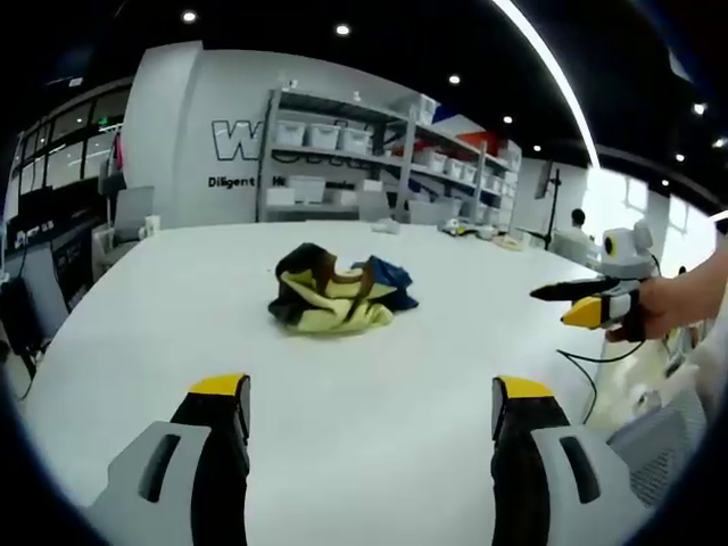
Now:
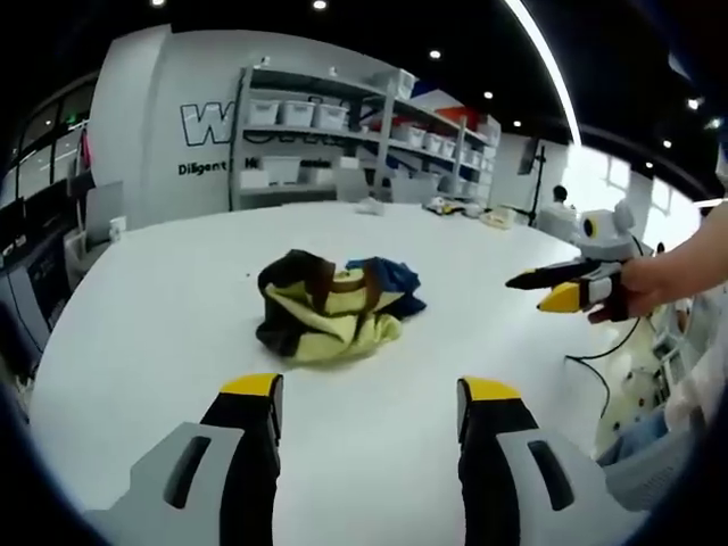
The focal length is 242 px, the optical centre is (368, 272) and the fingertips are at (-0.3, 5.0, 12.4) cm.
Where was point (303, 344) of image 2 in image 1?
[305, 318]
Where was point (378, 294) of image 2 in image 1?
[370, 284]
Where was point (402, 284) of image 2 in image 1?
[393, 280]
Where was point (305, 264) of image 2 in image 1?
[312, 253]
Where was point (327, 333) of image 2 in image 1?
[325, 310]
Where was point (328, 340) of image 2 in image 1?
[326, 316]
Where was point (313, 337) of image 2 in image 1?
[314, 313]
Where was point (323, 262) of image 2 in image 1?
[326, 253]
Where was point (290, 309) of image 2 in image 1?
[298, 291]
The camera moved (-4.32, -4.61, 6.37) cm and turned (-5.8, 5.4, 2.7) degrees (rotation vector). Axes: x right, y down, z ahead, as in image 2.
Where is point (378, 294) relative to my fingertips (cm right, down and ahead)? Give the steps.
Match in image 1: (370, 284)
Lens distortion: small
With the camera's turn undone = (370, 284) rotated by (5.8, -5.4, -2.7) degrees = (347, 260)
Parallax in y = 260 - 294 = -34 px
Pixels from centre = 260 - 272 = -12 px
Depth = (focal length * move down - pixels from centre * move ahead) / parallax = (242 * (-4.61) - (-12) * 6.37) / (-34) = (-1115.62 - (-76.44)) / (-34) = -1039.18 / (-34) = 30.6 cm
Right of the camera = (x - centre x) * depth / focal length = (378 - 368) * 30.6 / 242 = 1.3 cm
Down from the camera = (y - centre y) * depth / focal length = (294 - 272) * 30.6 / 242 = 2.8 cm
Offset = (right, down, depth) - fingertips = (1.3, 2.8, 30.6) - (-0.3, 5.0, 12.4) = (1.6, -2.2, 18.2) cm
Between the fingers? no
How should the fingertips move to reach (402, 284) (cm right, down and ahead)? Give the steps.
Match in image 1: (393, 280)
Lens distortion: small
With the camera's turn undone = (393, 280) rotated by (5.8, -5.4, -2.7) degrees = (370, 255)
Parallax in x = 370 - 402 = -32 px
Pixels from centre = 370 - 368 = 2 px
Depth = (focal length * move right - pixels from centre * move ahead) / parallax = (242 * (-4.32) - 2 * 6.37) / (-32) = (-1045.44 - 12.74) / (-32) = -1058.18 / (-32) = 33.1 cm
Right of the camera = (x - centre x) * depth / focal length = (402 - 368) * 33.1 / 242 = 4.7 cm
Down from the camera = (y - centre y) * depth / focal length = (284 - 272) * 33.1 / 242 = 1.6 cm
Offset = (right, down, depth) - fingertips = (4.7, 1.6, 33.1) - (-0.3, 5.0, 12.4) = (5.0, -3.4, 20.7) cm
Between the fingers? no
